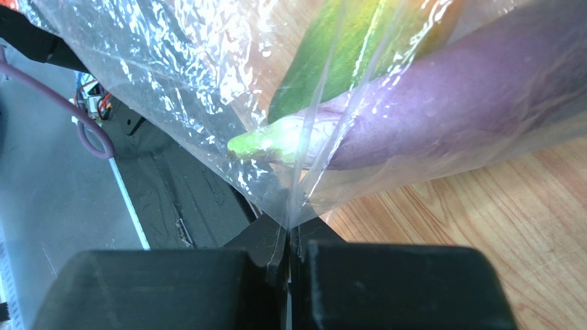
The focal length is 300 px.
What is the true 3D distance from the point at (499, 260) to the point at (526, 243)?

14 millimetres

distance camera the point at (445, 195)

158 millimetres

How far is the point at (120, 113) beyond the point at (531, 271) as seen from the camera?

181 millimetres

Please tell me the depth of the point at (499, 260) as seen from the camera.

145 millimetres

